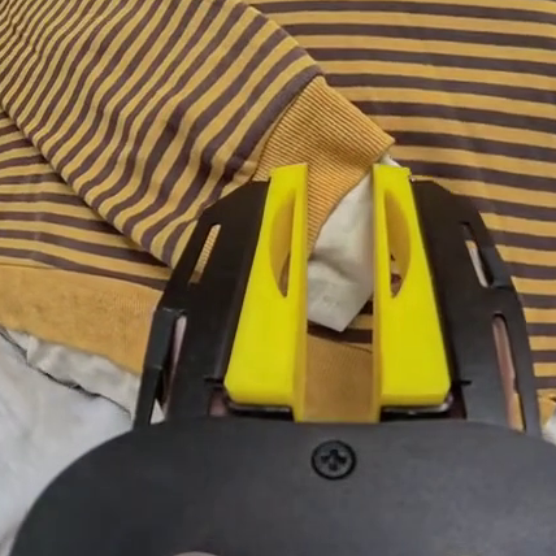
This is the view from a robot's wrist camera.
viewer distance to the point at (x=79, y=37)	204 mm
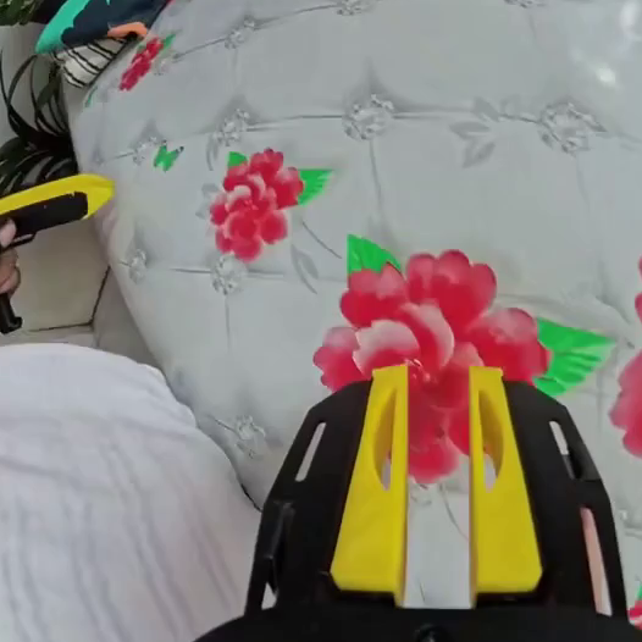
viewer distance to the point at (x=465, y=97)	164 mm
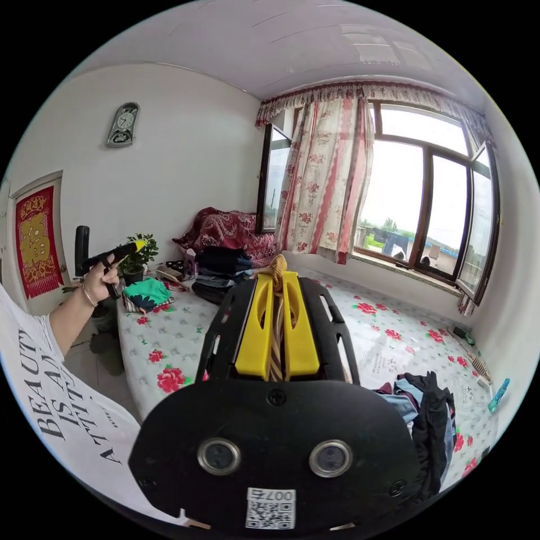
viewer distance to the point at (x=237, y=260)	1134 mm
